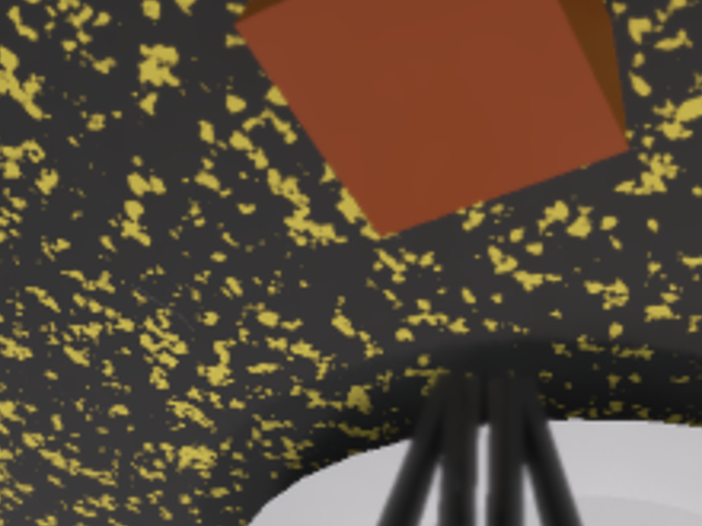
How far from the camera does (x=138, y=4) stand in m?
0.207

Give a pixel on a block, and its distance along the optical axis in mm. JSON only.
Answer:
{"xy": [441, 33], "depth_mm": 146}

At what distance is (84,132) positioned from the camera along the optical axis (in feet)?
0.770

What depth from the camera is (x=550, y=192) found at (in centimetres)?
22.4

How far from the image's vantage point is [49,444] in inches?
13.21
